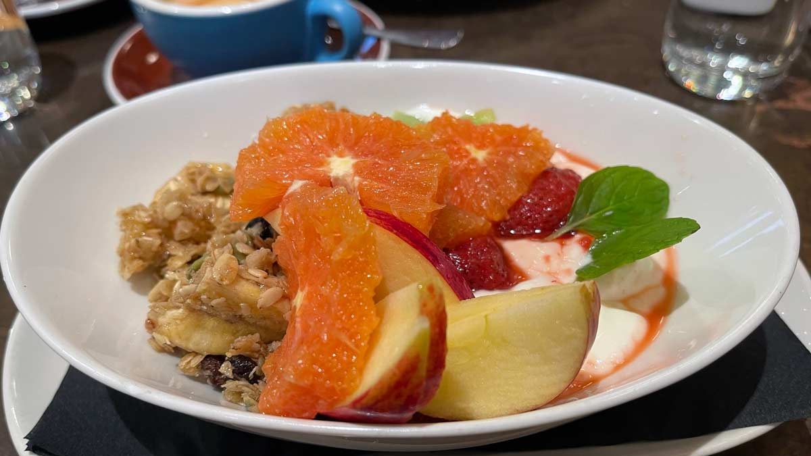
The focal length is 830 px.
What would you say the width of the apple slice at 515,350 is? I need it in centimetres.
Close to 3.4 centimetres.

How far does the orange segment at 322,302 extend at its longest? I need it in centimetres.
around 6.3 centimetres

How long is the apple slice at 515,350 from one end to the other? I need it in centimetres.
Best guess, 5.8 centimetres.

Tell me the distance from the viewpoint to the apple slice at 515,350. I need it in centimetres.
23.0 centimetres, roughly.

